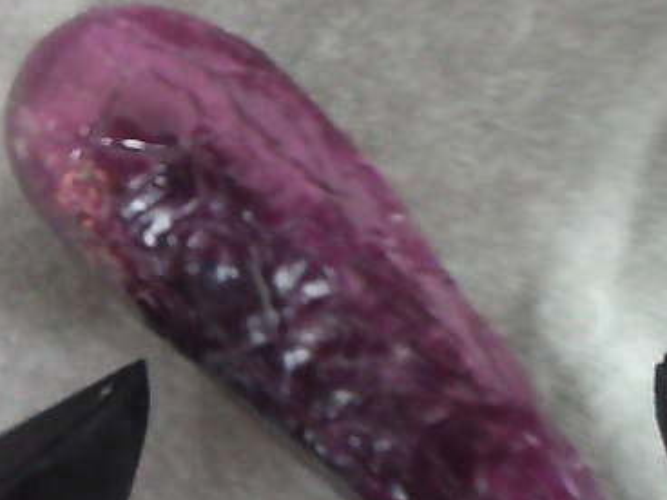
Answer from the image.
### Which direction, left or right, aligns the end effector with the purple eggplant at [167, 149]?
left

